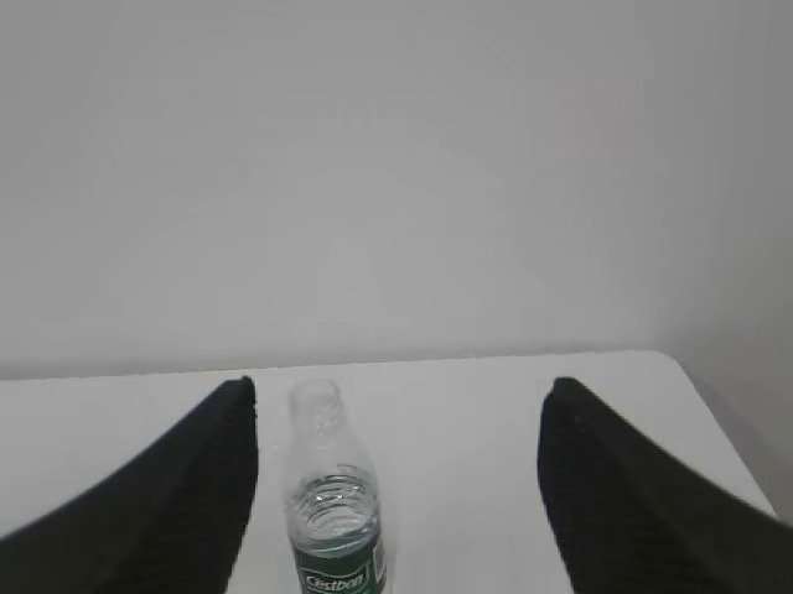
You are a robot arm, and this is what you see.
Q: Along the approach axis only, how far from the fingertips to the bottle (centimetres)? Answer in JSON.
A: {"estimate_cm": 16.3}
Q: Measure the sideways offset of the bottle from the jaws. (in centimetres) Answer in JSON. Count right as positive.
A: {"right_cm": -3.2}
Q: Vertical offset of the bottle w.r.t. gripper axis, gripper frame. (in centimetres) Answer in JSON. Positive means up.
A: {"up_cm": -19.2}
